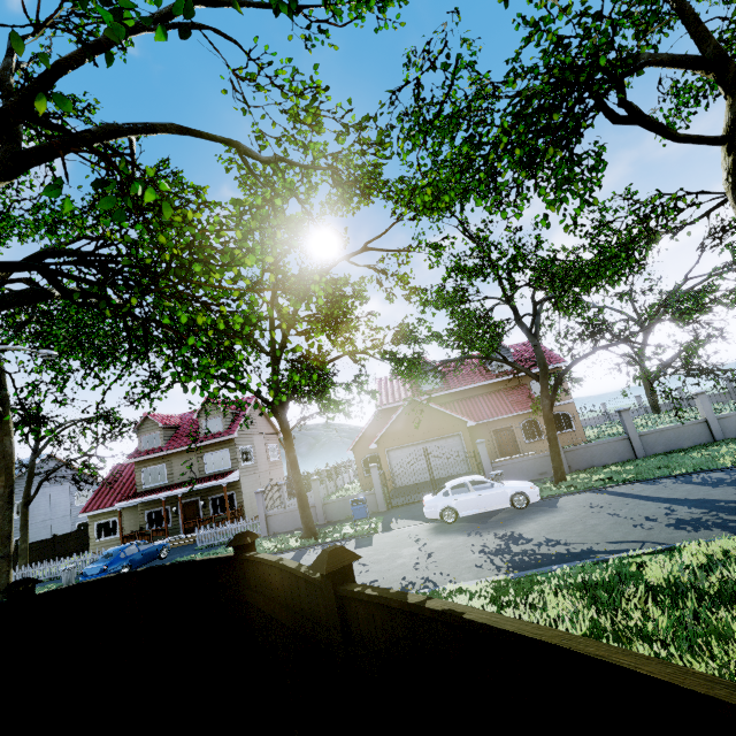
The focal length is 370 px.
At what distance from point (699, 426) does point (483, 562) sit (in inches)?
636

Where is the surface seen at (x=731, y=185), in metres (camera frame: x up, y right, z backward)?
(3.09, 6.17, -6.24)

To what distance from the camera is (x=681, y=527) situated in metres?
8.93

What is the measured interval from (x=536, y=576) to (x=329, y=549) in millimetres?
7359

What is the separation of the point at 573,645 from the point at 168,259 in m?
6.49

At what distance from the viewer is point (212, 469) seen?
2631cm

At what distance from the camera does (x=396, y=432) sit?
24594 mm

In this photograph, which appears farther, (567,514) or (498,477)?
(498,477)

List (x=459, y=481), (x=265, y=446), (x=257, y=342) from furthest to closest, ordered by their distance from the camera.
(x=265, y=446) > (x=257, y=342) > (x=459, y=481)

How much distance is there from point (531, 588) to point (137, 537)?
85.1ft

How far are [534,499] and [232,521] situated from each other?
1879 centimetres

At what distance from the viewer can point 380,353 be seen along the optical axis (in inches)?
899

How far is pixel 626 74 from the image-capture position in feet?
23.6

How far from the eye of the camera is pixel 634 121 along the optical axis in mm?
6828

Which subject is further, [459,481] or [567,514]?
[459,481]

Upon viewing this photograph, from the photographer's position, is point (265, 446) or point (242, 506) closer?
point (242, 506)

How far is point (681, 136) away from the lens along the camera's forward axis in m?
6.62

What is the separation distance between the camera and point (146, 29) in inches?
258

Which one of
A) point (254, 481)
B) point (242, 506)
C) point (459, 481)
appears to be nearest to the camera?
point (459, 481)

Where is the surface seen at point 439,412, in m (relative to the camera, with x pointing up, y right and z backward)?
(-2.94, 4.77, -24.41)

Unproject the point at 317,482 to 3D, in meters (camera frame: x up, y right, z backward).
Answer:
(-6.38, -2.79, -20.52)

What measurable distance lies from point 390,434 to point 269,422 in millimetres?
13447

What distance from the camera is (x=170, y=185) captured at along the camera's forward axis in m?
8.55
